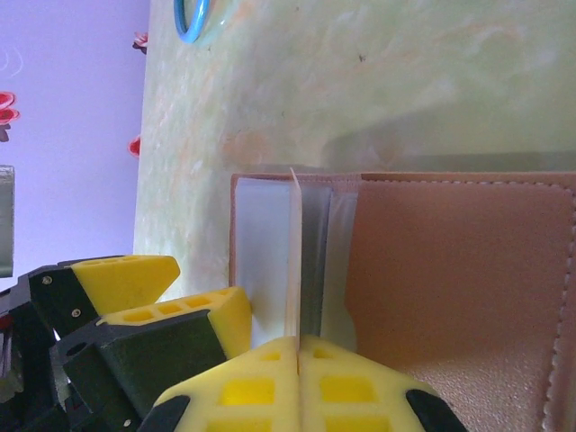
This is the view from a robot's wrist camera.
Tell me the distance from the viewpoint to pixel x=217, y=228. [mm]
Approx. 233 mm.
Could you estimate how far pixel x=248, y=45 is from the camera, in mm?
Approx. 204 mm.
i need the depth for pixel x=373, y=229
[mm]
Approx. 104 mm.
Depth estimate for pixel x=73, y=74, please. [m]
Approx. 0.541 m.
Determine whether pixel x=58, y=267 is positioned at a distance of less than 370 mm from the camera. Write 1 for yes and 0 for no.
1
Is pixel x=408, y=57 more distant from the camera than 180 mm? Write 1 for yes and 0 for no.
0
